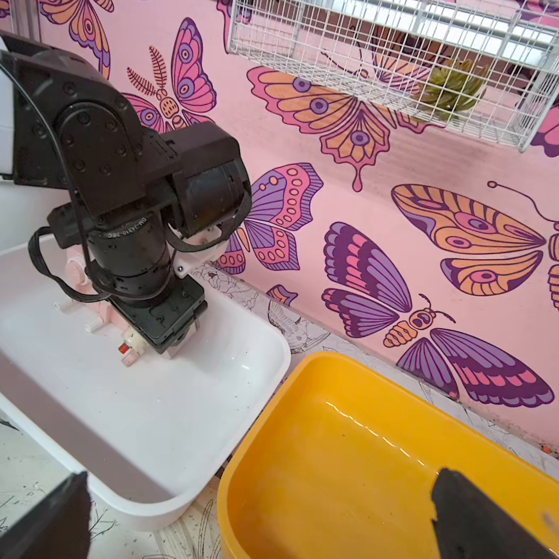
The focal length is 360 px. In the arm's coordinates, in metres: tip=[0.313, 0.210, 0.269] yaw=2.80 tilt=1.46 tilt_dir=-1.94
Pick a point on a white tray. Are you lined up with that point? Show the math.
White tray: at (116, 420)
Going straight down, the gripper lands: below the picture
Offset right in the picture ≈ -0.102 m
Offset up in the picture ≈ 0.197 m
Picture right, in the arm's axes = (cos(yaw), sin(yaw)) = (cos(2.80), sin(2.80)) = (-0.942, 0.335)
Picture up, in the arm's axes = (-sin(yaw), cos(yaw)) = (-0.335, -0.942)
Move = offset right × picture right + offset up × picture up = -0.102 × (-0.942, 0.335) + 0.197 × (-0.335, -0.942) = (0.030, -0.220) m
Goal = tip + move = (0.313, 0.210) + (0.030, -0.220) = (0.343, -0.010) m
Length of the move = √(0.030² + (-0.220)²) = 0.222 m
Lined up (within 0.02 m)? 0.222 ≥ 0.02, so no
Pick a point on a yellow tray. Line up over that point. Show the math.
Yellow tray: at (341, 476)
Going straight down, the gripper lands: below the picture
Offset right in the picture ≈ 0.145 m
Offset up in the picture ≈ 0.174 m
Picture right, in the arm's axes = (cos(yaw), sin(yaw)) = (cos(2.80), sin(2.80)) = (-0.942, 0.335)
Picture up, in the arm's axes = (-sin(yaw), cos(yaw)) = (-0.335, -0.942)
Move = offset right × picture right + offset up × picture up = 0.145 × (-0.942, 0.335) + 0.174 × (-0.335, -0.942) = (-0.195, -0.115) m
Goal = tip + move = (0.313, 0.210) + (-0.195, -0.115) = (0.118, 0.095) m
Length of the move = √((-0.195)² + (-0.115)²) = 0.226 m
Lined up to begin with (within 0.02 m)? 0.226 ≥ 0.02, so no
